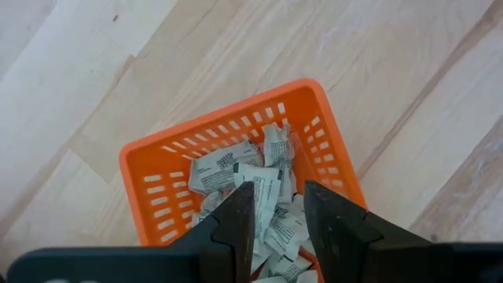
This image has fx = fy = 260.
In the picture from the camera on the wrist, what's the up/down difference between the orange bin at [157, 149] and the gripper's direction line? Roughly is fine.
Up by 3mm.
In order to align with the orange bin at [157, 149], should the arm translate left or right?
Left.
